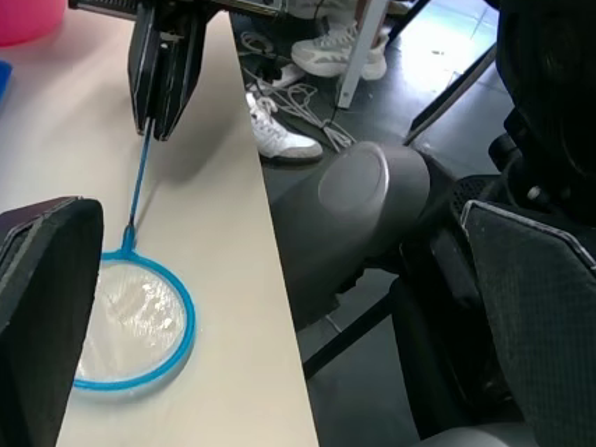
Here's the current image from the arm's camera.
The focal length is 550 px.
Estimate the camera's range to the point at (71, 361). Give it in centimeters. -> approx. 7.8cm
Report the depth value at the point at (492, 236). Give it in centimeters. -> approx. 9.3cm
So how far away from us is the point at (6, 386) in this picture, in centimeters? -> approx. 5.7cm
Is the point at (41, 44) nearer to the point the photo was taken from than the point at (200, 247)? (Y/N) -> N
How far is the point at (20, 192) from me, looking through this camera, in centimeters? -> approx. 27.7cm
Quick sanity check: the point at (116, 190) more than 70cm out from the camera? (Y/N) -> N
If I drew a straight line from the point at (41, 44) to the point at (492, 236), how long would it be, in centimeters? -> approx. 37.6cm
